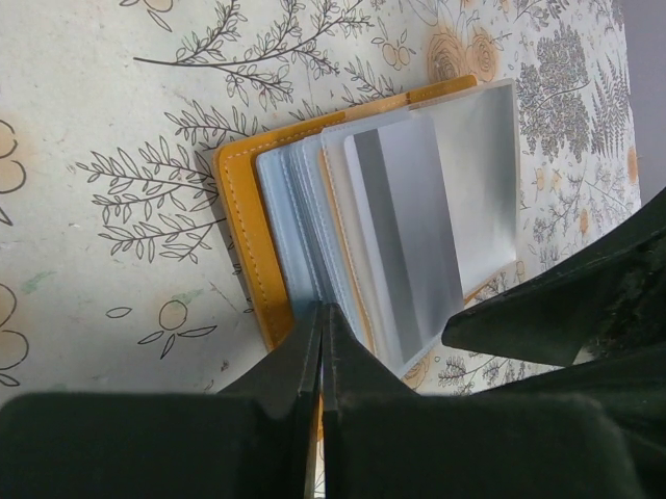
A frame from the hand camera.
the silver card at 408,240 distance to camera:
16.7 cm
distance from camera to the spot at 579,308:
16.5 cm
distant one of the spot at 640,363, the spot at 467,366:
the spot at 467,366
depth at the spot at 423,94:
20.4 cm
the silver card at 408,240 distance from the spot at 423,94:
7.8 cm
